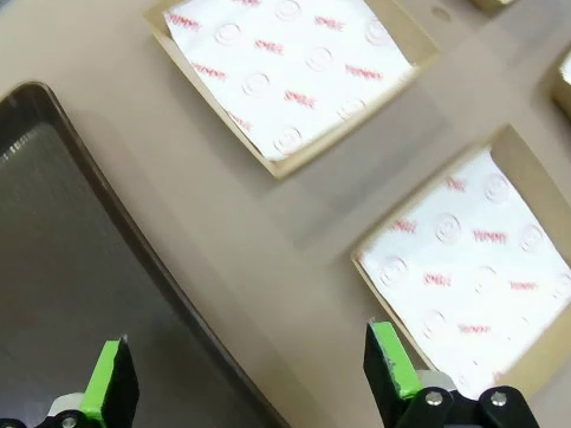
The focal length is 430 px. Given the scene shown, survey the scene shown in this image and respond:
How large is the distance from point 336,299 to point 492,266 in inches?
4.21

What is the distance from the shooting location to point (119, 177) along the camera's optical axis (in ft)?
0.881

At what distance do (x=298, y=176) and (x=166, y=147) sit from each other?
8.8 centimetres

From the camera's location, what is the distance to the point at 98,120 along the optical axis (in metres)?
0.272

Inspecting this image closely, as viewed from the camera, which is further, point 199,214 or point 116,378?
point 199,214

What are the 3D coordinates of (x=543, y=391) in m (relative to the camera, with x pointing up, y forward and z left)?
(-0.129, 0.254, -0.189)

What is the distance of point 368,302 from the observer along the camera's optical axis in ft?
0.855

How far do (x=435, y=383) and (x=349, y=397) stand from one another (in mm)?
171

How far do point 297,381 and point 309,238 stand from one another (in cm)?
9.1

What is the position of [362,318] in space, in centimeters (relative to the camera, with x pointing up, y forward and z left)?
(-6.5, 26.0, -4.8)

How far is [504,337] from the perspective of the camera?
0.257 meters

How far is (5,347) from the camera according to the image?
25.0 cm

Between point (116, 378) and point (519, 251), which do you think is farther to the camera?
point (519, 251)

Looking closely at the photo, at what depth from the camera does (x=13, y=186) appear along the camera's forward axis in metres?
0.262

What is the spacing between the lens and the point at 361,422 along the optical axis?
25.3 centimetres

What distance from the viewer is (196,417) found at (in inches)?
9.78

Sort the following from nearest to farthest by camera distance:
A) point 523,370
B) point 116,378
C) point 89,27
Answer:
1. point 116,378
2. point 523,370
3. point 89,27

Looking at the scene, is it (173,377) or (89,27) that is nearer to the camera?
(173,377)

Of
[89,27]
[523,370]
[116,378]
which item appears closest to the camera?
[116,378]

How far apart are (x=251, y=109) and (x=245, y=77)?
0.023 metres

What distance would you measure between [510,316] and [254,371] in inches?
6.82

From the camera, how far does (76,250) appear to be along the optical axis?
0.257 m

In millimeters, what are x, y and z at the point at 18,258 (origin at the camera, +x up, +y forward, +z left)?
(-32, 257, 185)
